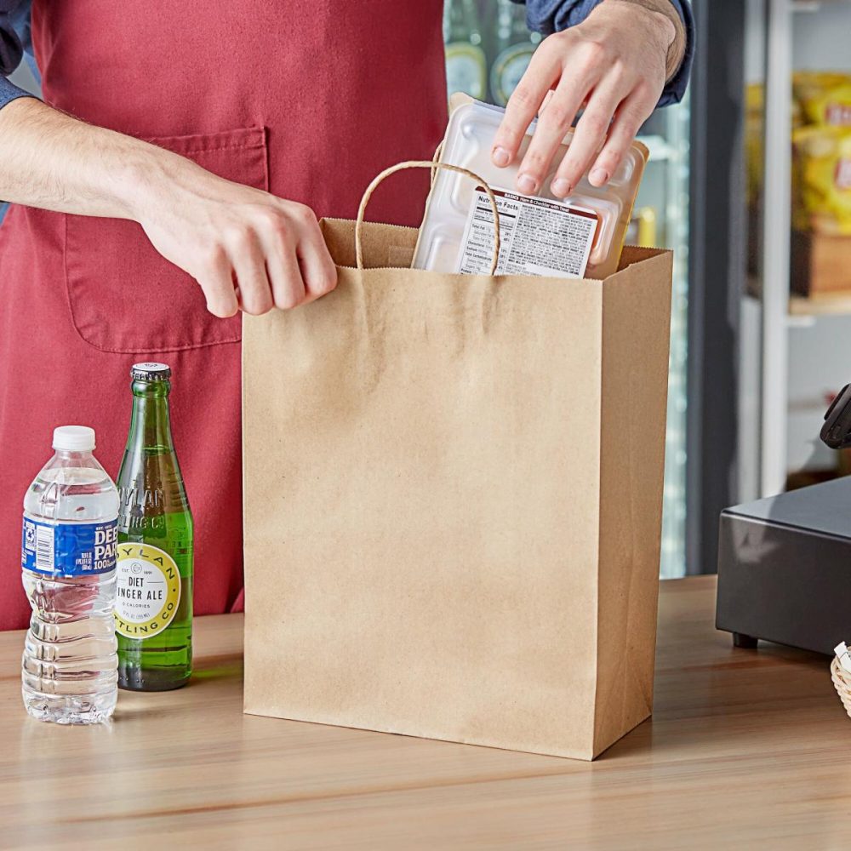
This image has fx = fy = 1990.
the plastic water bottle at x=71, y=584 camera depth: 1.39 m.
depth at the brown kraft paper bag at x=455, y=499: 1.34 m.
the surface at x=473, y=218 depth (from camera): 1.36 m.
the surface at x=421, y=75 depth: 1.74 m.
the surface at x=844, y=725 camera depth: 1.39 m.
